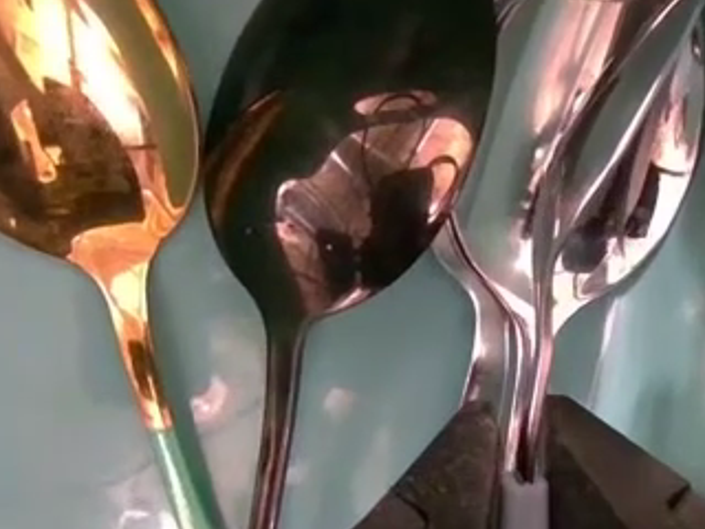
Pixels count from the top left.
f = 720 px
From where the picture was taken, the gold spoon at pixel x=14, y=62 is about 11.5 centimeters away.
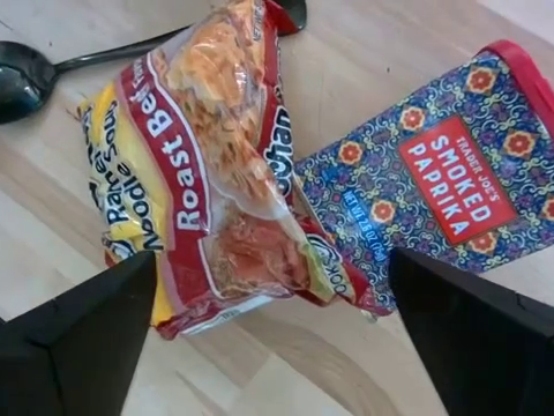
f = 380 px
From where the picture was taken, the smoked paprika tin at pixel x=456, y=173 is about 12.5 centimeters away.
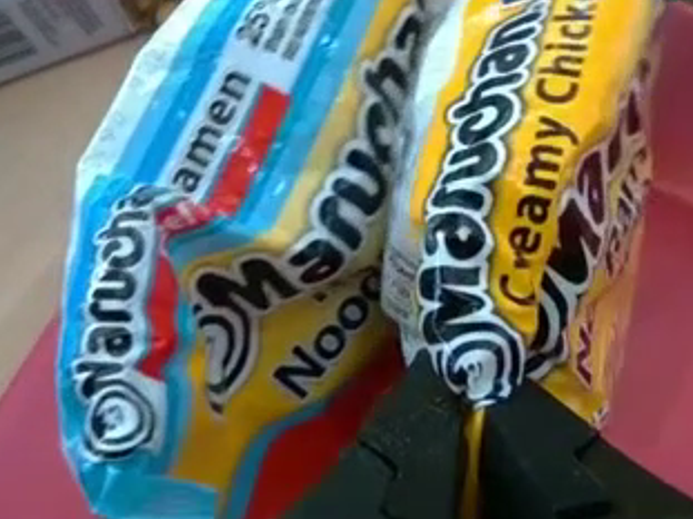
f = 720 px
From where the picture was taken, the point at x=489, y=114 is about 10.0 centimeters away.
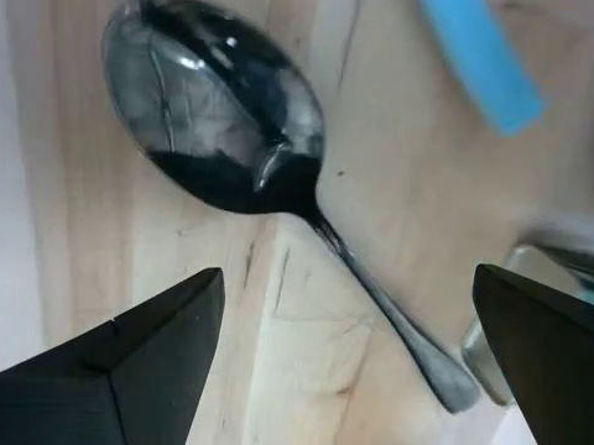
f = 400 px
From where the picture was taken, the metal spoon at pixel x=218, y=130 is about 10.0 centimeters away.
